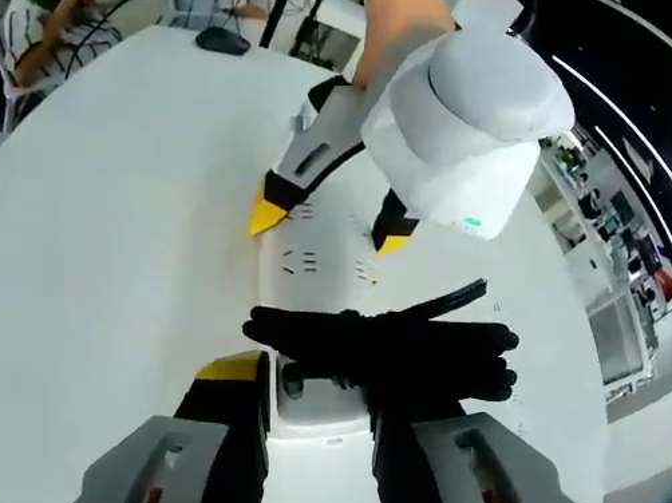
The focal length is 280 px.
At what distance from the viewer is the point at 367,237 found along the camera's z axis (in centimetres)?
23.9

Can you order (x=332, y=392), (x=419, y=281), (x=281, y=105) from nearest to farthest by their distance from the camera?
1. (x=332, y=392)
2. (x=419, y=281)
3. (x=281, y=105)

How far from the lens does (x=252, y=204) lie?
0.793ft

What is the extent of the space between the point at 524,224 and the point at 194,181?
69.0 centimetres

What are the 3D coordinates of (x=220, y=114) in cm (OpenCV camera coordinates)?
(-13.4, -16.0, 28.4)

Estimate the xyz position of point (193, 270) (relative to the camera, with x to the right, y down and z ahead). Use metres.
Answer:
(-0.102, 0.015, 0.186)

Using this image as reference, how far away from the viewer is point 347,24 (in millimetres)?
1472

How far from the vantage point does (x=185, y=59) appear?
0.316 m

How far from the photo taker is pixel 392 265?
286 mm

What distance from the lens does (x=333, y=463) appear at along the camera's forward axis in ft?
0.521

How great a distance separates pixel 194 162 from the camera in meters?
0.234

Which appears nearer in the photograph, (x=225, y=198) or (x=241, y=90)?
(x=225, y=198)

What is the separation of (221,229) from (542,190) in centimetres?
297.2

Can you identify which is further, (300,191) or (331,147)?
(300,191)

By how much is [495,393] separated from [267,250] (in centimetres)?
16.8

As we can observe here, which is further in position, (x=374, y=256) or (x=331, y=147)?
(x=374, y=256)

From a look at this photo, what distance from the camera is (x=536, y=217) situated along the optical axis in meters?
0.690

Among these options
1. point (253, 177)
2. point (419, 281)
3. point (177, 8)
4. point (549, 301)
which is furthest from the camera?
point (177, 8)

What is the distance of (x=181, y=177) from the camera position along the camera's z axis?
21.8 cm

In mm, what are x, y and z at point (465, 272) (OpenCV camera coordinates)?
(169, 29, 345)

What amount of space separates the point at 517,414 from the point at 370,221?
12.37 inches

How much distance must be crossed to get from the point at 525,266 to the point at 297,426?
53.2cm

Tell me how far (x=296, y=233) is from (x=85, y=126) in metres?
0.256
